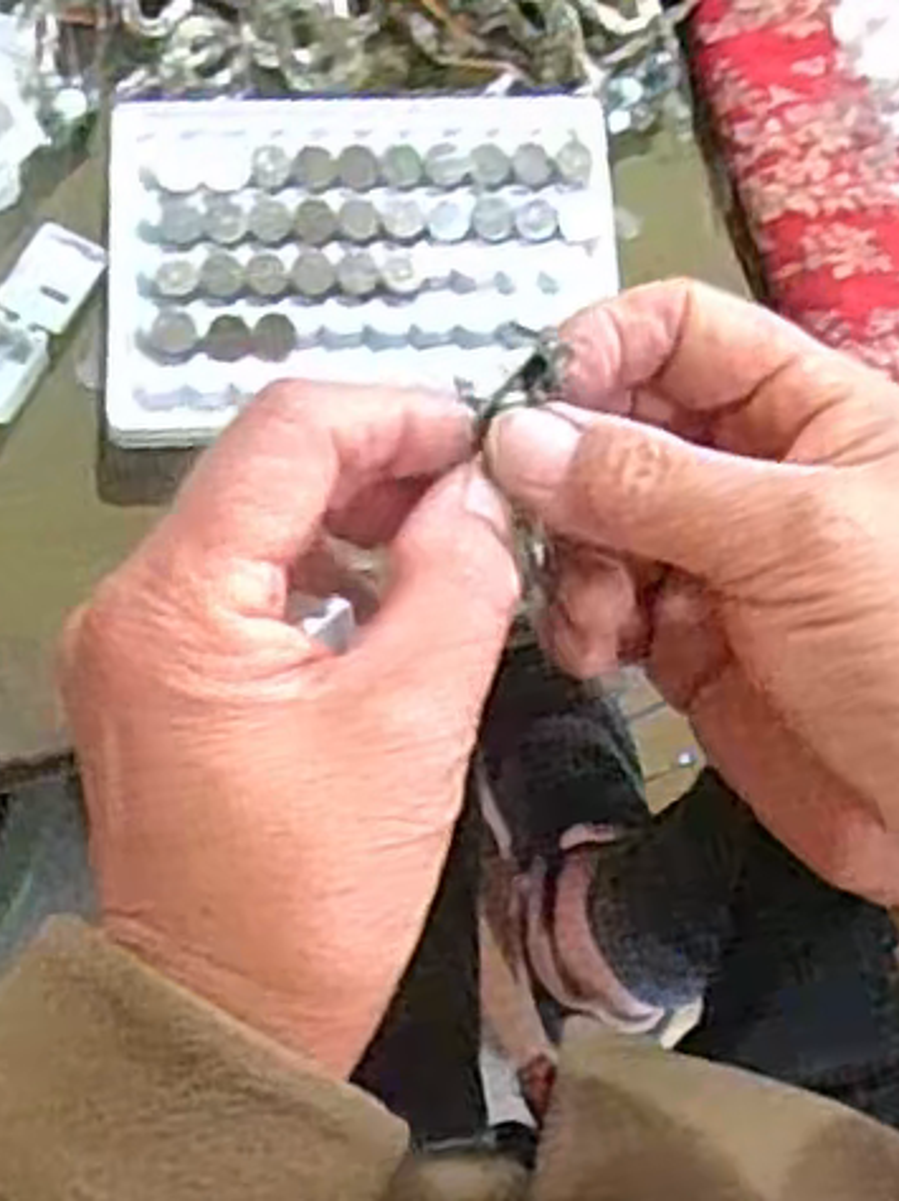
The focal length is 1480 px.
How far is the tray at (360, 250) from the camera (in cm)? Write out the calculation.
Endpoints: (105, 272), (619, 272)
Actual size ≈ 13.3 cm
Size in pixels = 619 − 105 = 514 px
Distance from the camera = focal length × actual size / size in pixels = 1480 × 13.3 / 514 = 38.3 cm
